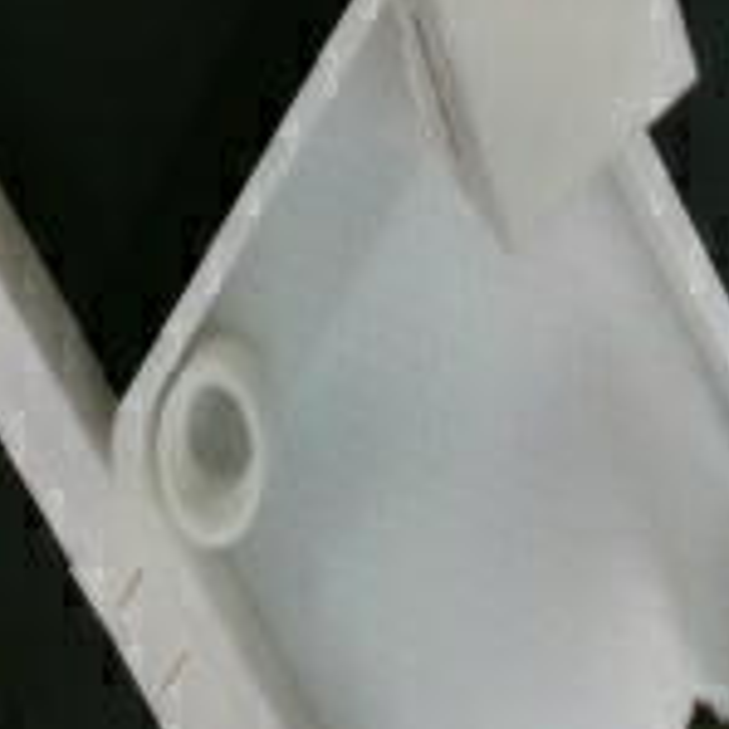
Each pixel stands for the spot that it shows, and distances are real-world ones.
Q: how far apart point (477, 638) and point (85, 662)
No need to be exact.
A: Around 5 inches.
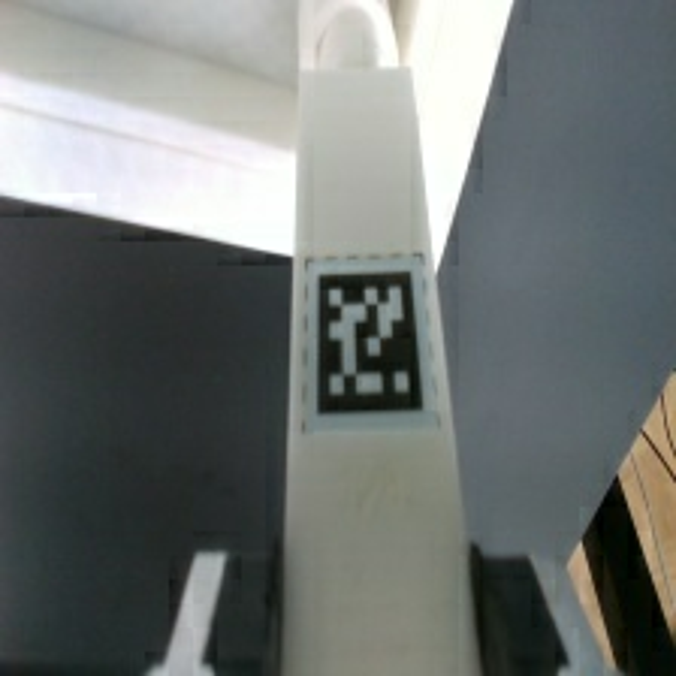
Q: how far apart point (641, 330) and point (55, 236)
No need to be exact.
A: Around 12 inches.
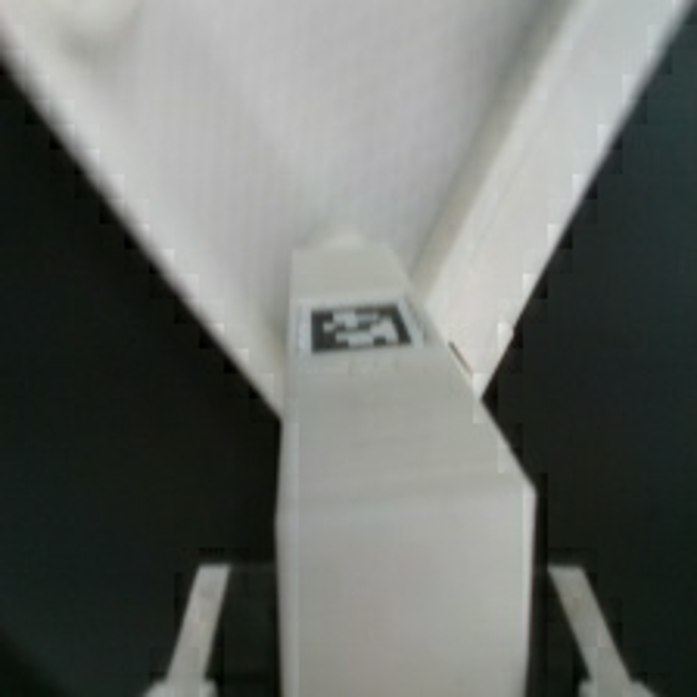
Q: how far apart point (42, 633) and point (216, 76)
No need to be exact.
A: Around 5 inches.
